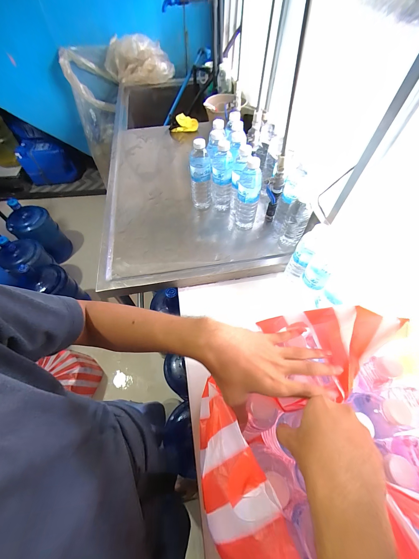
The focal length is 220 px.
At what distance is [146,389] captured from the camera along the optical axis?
1.22 meters

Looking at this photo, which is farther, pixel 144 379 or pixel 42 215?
pixel 42 215

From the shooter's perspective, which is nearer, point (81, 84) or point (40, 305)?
point (40, 305)

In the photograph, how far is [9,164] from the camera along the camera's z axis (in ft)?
6.27

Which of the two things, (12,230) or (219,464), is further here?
(12,230)

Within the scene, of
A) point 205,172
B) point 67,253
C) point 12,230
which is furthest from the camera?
point 67,253

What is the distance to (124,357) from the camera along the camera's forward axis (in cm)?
132.1

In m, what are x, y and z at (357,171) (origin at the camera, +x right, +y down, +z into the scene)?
(0.320, -0.233, 0.485)

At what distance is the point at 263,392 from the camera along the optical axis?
25.3 cm

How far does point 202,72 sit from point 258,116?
2.468 ft

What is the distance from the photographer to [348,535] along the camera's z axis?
0.480 feet

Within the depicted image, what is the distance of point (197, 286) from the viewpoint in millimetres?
638

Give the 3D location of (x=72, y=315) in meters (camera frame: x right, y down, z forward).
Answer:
(-0.189, 0.050, 0.309)

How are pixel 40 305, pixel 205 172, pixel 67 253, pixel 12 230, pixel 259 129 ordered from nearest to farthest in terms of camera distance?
pixel 40 305 → pixel 205 172 → pixel 259 129 → pixel 12 230 → pixel 67 253

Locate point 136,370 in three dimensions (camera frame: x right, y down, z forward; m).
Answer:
(-0.417, 0.520, 1.278)

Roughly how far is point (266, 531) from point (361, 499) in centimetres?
9.3

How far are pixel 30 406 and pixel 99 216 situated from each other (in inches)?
84.48

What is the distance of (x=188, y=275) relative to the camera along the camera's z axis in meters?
0.61

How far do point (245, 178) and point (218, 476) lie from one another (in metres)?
0.64

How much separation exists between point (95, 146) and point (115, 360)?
1.45 m

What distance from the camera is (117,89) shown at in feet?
4.44

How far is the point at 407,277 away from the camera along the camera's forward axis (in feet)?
1.79

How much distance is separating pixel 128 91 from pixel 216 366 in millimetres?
1684
